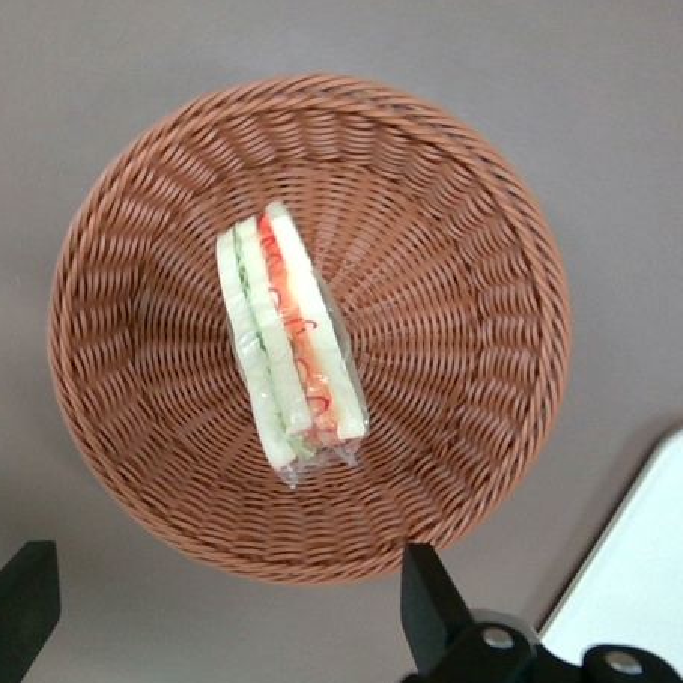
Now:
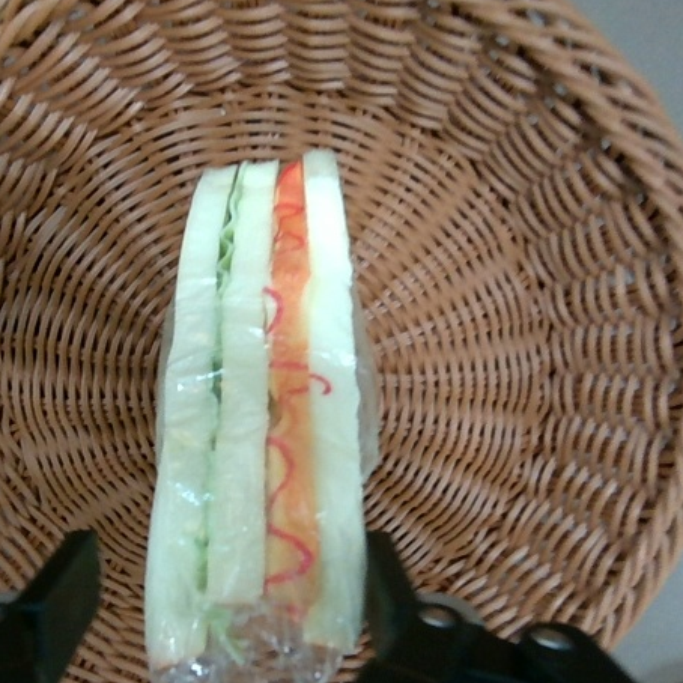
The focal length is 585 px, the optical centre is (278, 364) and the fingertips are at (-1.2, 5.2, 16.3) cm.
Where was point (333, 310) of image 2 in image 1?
[306, 286]
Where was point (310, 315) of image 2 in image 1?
[295, 292]
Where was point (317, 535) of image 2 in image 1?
[328, 390]
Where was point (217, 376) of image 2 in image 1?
[260, 340]
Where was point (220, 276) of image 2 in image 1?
[245, 291]
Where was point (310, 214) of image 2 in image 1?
[279, 239]
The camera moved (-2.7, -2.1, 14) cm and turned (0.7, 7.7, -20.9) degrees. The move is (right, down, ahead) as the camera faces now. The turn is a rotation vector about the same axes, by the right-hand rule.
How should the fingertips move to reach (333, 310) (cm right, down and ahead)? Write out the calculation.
Same point in image 1: (306, 286)
Lens distortion: small
Corrected for the turn = (306, 286) rotated by (-0.7, -7.7, 20.9) degrees = (254, 294)
Shift in x = 254 − 333 = -79 px
Pixels from centre = 254 − 278 = -24 px
Depth = (focal length × move right − pixels from centre × move ahead) / shift = (585 × (-2.7) − (-24) × 14) / (-79) = (-1579.5 − (-336)) / (-79) = -1243.5 / (-79) = 15.7 cm
Right of the camera = (x − centre x) × depth / focal length = (333 − 278) × 15.7 / 585 = 1.5 cm
Down from the camera = (y − centre y) × depth / focal length = (310 − 364) × 15.7 / 585 = -1.4 cm
Offset = (right, down, depth) − fingertips = (1.5, -1.4, 15.7) − (-1.2, 5.2, 16.3) = (2.7, -6.6, -0.6) cm
Would the fingertips close on that exact spot? no
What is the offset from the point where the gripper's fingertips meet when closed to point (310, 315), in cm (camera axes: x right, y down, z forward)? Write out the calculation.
Same point in image 1: (295, 292)
Lens distortion: small
Corrected for the turn = (295, 292) rotated by (-0.7, -7.7, 20.9) degrees = (241, 296)
Shift in x = 241 − 310 = -69 px
Pixels from centre = 241 − 278 = -37 px
Depth = (focal length × move right − pixels from centre × move ahead) / shift = (585 × (-2.7) − (-37) × 14) / (-69) = (-1579.5 − (-518)) / (-69) = -1061.5 / (-69) = 15.4 cm
Right of the camera = (x − centre x) × depth / focal length = (310 − 278) × 15.4 / 585 = 0.8 cm
Down from the camera = (y − centre y) × depth / focal length = (315 − 364) × 15.4 / 585 = -1.3 cm
Offset = (right, down, depth) − fingertips = (0.8, -1.3, 15.4) − (-1.2, 5.2, 16.3) = (2.0, -6.5, -0.9) cm
Would the fingertips close on that exact spot? no
